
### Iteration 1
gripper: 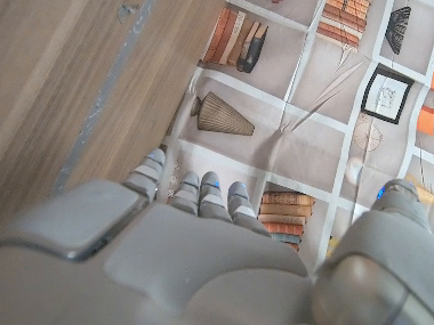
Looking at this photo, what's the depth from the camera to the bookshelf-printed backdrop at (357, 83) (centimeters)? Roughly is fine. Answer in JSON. {"answer_cm": 54}
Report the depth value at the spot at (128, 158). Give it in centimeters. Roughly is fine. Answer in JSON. {"answer_cm": 39}
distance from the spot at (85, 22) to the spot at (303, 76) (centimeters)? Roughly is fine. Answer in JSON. {"answer_cm": 45}
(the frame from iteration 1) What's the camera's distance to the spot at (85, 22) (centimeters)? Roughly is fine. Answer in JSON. {"answer_cm": 20}
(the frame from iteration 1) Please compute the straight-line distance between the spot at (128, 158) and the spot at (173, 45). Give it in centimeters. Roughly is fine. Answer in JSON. {"answer_cm": 17}

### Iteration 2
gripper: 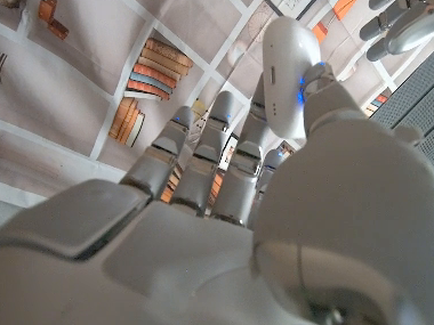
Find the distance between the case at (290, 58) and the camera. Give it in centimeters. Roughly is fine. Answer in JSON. {"answer_cm": 12}
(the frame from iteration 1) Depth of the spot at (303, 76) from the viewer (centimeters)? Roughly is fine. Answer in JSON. {"answer_cm": 54}

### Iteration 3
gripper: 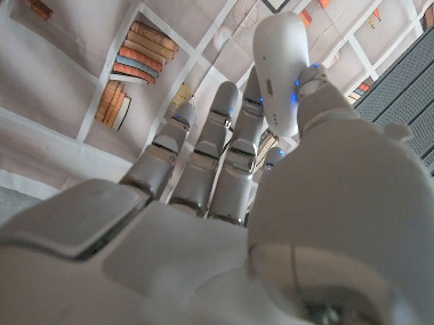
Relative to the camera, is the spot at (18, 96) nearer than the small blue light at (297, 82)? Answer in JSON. {"answer": false}
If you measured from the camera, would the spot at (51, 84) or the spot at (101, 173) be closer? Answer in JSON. {"answer": "spot at (51, 84)"}
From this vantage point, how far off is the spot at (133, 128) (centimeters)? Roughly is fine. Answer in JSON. {"answer_cm": 72}
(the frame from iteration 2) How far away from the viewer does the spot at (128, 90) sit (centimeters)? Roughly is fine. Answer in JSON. {"answer_cm": 63}
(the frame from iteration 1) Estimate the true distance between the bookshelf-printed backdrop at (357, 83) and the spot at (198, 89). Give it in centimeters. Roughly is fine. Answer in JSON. {"answer_cm": 36}
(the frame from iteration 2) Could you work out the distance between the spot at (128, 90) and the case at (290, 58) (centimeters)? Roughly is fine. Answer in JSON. {"answer_cm": 57}
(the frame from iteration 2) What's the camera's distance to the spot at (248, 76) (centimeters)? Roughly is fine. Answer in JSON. {"answer_cm": 64}
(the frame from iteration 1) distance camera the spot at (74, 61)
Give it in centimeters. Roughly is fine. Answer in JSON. {"answer_cm": 21}
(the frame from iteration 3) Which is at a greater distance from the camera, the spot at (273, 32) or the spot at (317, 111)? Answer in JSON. {"answer": "spot at (273, 32)"}
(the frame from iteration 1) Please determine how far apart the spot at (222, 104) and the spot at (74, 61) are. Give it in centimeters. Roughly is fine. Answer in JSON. {"answer_cm": 35}
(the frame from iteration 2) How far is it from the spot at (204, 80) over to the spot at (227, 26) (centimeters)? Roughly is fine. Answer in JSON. {"answer_cm": 13}
